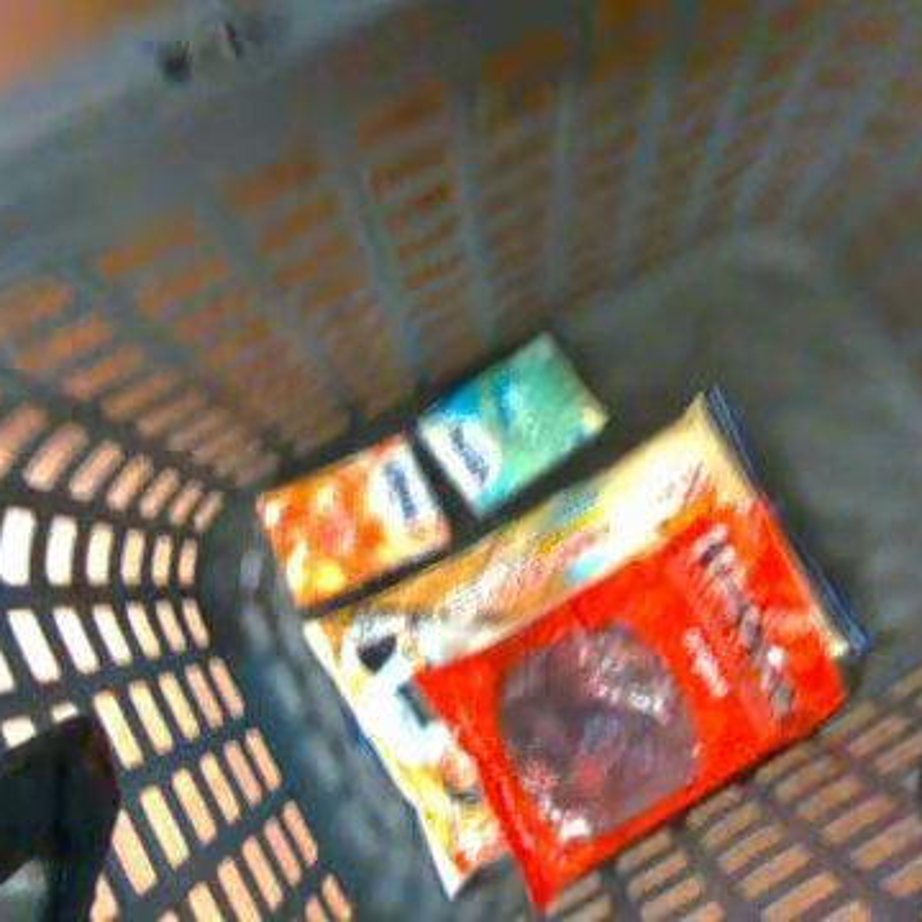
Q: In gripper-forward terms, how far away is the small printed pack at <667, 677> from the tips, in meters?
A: 0.206 m
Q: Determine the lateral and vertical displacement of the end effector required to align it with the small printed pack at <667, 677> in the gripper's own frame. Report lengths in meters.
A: right: 0.060 m and down: 0.165 m
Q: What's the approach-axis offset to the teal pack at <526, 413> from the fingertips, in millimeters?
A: 285 mm
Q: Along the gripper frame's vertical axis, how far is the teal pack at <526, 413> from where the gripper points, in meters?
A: down: 0.077 m
